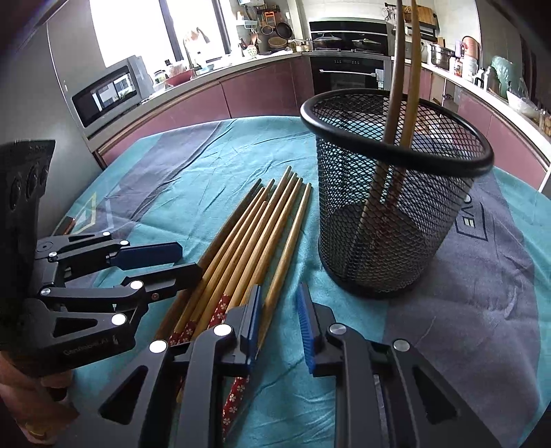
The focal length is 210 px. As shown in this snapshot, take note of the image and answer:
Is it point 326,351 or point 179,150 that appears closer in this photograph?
point 326,351

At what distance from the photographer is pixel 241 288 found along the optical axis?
13.1 centimetres

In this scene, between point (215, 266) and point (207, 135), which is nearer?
point (215, 266)

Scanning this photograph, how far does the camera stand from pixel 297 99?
1.830 metres

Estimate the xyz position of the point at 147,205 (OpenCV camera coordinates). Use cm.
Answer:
(-15.7, -4.1, 22.1)

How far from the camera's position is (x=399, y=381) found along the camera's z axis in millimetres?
48

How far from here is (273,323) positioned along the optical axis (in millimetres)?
119

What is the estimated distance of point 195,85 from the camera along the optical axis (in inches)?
28.53

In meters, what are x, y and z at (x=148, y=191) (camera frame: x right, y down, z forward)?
(-0.171, -0.063, 0.241)

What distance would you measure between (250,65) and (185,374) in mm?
1505

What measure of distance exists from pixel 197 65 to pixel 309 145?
5.230 feet

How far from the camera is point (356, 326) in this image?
10.8cm

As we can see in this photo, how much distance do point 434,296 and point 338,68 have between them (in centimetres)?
232.5

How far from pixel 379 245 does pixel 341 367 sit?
0.178ft

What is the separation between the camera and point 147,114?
0.576 meters

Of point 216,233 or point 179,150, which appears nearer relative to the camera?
point 216,233

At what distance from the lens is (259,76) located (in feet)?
3.742
